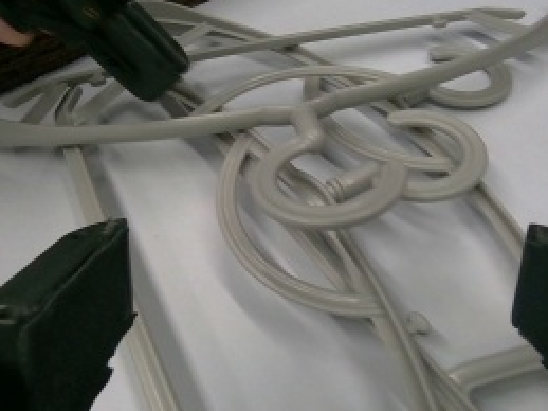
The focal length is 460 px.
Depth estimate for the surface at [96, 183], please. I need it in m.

0.273 m, roughly.

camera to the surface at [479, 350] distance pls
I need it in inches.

It's 7.3 in away.

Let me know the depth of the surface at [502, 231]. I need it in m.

That's 0.215 m.

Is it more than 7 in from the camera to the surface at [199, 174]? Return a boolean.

true

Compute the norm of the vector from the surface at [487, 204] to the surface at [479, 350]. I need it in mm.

Estimated: 76 mm.

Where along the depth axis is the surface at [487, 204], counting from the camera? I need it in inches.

Its depth is about 8.9 in.

